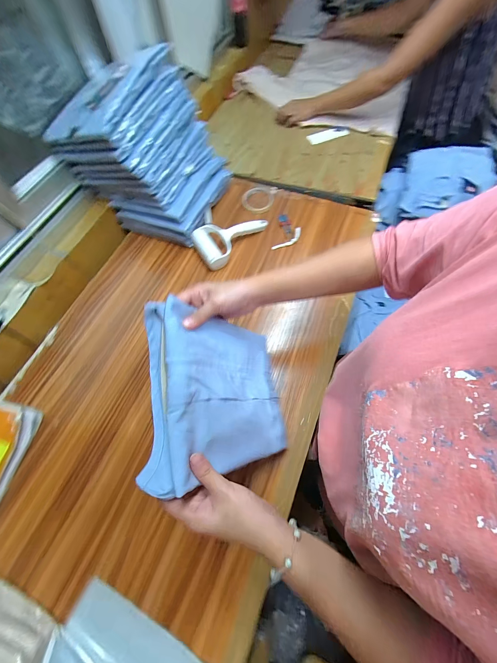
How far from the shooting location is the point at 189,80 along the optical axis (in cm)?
86.4

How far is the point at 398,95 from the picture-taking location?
811 mm

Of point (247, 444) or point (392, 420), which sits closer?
point (392, 420)

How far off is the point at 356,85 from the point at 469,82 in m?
0.354

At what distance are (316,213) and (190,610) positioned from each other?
84.2 cm

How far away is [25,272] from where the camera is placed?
0.528m

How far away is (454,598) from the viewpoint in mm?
148

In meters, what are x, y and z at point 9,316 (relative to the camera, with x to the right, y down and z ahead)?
(-0.493, -0.030, 0.522)

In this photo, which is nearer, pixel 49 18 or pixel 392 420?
pixel 392 420

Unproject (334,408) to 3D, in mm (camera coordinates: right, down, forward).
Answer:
(131, 117, 385)

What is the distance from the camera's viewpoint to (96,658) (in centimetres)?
36.3

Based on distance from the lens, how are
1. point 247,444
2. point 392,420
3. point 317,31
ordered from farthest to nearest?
point 317,31
point 247,444
point 392,420

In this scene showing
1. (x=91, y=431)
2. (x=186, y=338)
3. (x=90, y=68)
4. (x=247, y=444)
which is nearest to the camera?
(x=186, y=338)

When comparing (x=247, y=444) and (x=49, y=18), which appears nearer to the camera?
(x=247, y=444)

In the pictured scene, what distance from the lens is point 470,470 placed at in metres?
0.166

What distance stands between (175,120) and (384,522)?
768 millimetres

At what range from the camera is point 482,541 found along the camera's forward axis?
142 mm

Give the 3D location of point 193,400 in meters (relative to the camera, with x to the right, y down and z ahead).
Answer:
(-0.063, 0.079, 0.289)

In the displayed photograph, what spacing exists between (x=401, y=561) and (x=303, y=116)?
1.107 metres

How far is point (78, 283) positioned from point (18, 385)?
0.831ft

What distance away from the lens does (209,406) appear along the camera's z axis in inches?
12.10

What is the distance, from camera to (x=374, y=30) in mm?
1023

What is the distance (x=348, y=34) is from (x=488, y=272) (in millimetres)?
1515
